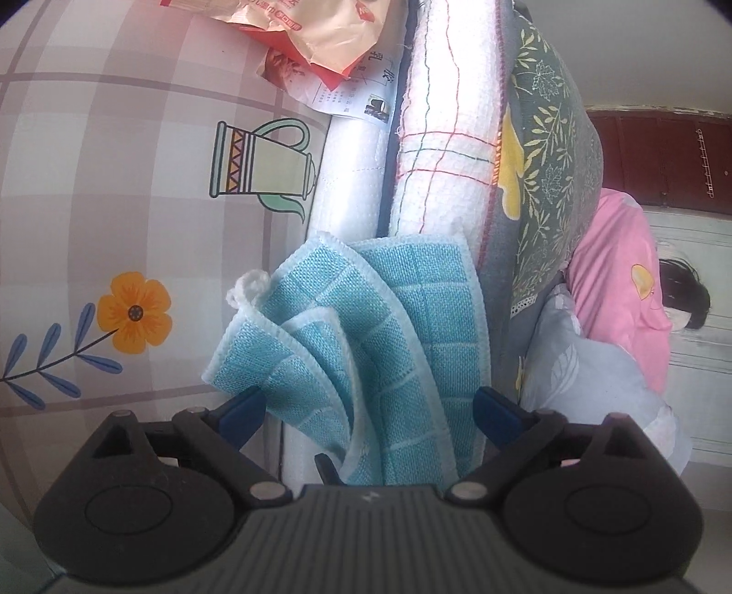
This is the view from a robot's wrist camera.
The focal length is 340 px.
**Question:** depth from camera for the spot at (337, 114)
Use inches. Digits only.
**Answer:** 7.0

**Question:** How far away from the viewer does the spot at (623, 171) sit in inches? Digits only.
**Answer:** 67.2

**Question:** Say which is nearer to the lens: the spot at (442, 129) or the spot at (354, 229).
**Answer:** spot at (442, 129)

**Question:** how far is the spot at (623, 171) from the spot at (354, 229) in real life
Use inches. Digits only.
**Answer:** 97.4

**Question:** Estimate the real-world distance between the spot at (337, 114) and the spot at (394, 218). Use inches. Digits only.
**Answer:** 2.9

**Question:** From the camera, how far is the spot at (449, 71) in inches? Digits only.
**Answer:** 6.0

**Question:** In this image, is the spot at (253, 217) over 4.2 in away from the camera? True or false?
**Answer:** True

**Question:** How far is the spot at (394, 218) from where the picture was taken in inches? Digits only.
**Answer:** 7.1

